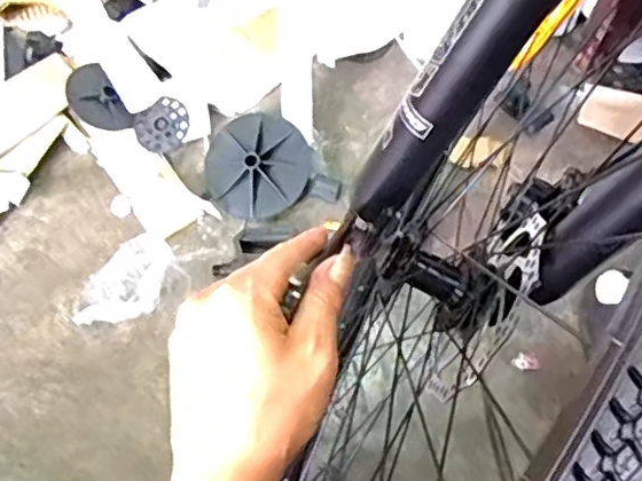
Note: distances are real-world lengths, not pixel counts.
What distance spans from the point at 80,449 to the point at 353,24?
0.635 metres

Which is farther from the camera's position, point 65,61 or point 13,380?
point 65,61

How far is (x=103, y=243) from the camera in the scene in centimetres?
84.0

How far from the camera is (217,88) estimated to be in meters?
0.910

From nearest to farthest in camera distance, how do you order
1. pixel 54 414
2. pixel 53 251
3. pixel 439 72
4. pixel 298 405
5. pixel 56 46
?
pixel 298 405
pixel 439 72
pixel 54 414
pixel 53 251
pixel 56 46

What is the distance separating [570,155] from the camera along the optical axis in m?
0.888

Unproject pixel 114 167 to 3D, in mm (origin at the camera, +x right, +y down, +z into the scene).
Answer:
(-265, -93, 876)

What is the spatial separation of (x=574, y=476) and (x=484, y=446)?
0.607m

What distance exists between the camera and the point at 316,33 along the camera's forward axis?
0.923m

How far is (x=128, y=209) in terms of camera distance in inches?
33.67

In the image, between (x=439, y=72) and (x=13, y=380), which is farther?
(x=13, y=380)

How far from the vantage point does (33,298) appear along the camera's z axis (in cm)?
81.5

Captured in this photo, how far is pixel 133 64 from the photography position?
89.8cm

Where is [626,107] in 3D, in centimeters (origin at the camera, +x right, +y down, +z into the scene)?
(40.6, -17.8, 90.7)

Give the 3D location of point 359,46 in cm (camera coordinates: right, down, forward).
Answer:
(5.3, -26.8, 94.2)

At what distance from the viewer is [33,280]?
2.704 ft

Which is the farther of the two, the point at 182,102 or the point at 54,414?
the point at 182,102

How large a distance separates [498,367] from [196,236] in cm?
38.9

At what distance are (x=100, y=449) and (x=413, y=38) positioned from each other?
2.183 feet

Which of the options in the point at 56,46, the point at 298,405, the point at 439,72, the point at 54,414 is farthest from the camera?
the point at 56,46

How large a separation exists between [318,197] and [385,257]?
1.281ft

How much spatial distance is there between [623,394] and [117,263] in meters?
0.723

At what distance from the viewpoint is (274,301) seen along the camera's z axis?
1.073ft
